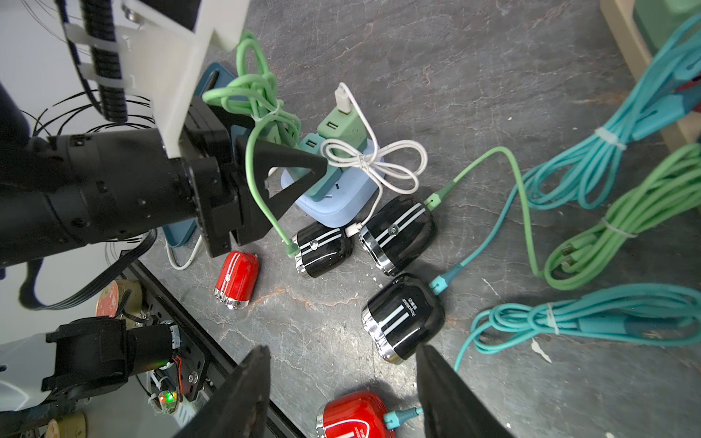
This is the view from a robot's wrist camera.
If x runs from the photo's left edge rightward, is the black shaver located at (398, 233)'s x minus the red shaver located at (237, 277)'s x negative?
no
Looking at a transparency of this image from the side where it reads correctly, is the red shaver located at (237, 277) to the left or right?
left
